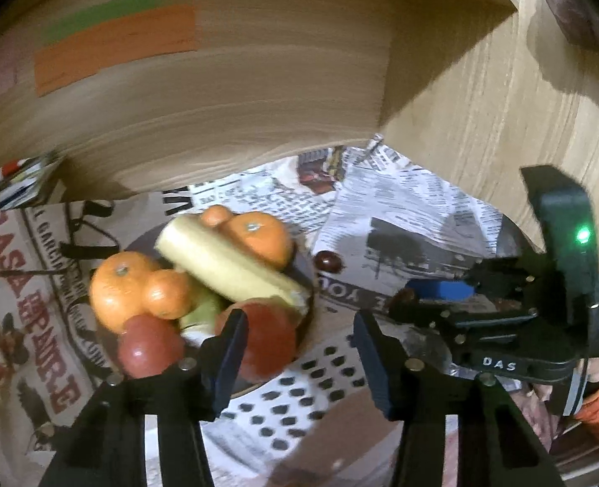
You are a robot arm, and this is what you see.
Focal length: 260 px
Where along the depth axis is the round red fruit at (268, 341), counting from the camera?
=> Approximately 13.0 cm.
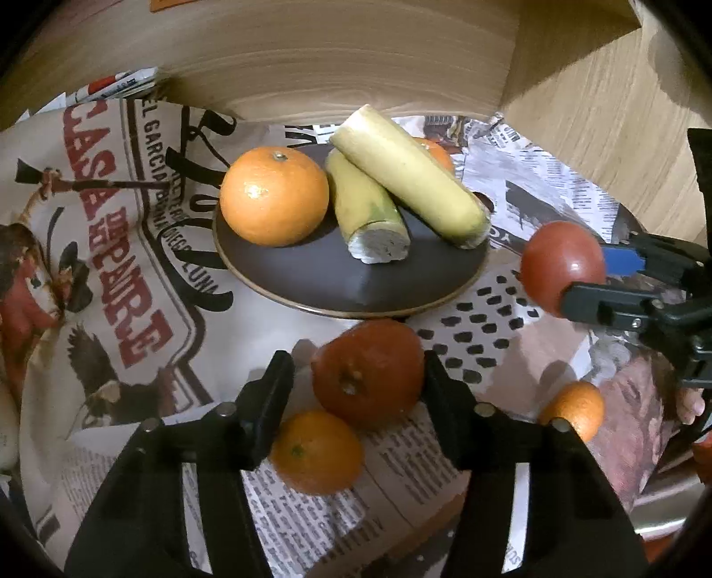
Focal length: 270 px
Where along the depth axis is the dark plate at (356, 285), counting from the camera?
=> Approximately 15.1 cm.
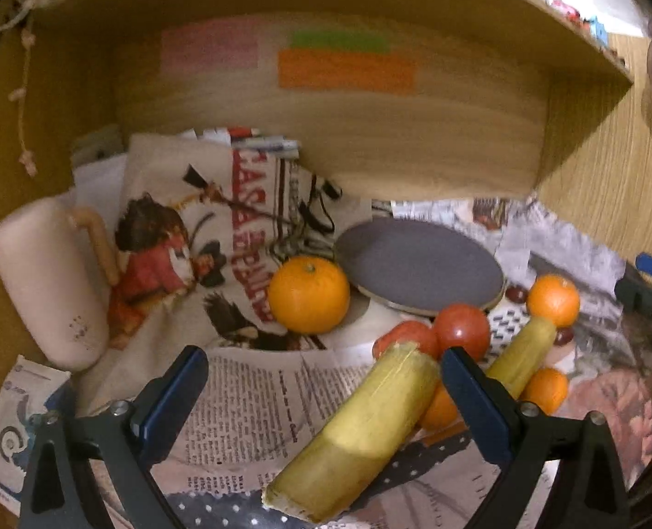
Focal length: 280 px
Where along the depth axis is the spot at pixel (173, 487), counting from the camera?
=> Approximately 10.0 cm.
